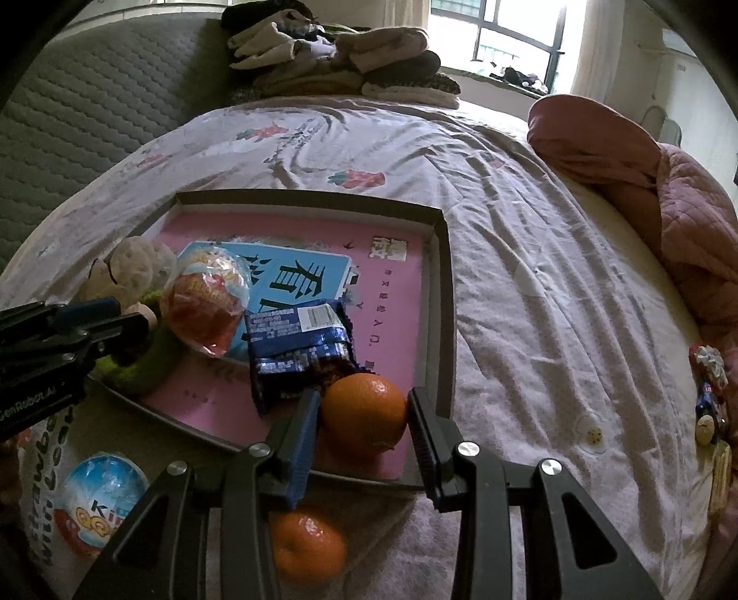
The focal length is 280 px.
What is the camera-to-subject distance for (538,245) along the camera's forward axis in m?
0.27

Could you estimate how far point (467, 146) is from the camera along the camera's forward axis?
0.43m

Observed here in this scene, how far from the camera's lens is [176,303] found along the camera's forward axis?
0.414ft

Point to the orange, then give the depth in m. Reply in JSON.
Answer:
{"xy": [364, 413], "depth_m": 0.099}

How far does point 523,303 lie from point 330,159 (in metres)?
0.33

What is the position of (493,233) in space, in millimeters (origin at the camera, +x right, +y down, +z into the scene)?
(135, -95, 269)

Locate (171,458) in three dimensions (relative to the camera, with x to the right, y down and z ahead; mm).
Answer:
(-111, 77, 119)

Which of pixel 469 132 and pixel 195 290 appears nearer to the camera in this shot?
pixel 195 290

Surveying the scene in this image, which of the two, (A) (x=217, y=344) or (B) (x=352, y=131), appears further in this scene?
(B) (x=352, y=131)

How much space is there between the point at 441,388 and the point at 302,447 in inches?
3.21

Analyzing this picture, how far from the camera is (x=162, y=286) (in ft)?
0.58

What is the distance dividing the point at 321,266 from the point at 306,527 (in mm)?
179

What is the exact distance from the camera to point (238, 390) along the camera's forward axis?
147 millimetres

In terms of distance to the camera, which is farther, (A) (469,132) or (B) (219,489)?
(A) (469,132)

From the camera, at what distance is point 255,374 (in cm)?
12.5

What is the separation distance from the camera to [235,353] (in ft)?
0.53

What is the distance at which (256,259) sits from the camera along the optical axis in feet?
0.72

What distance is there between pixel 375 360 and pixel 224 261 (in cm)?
10.6
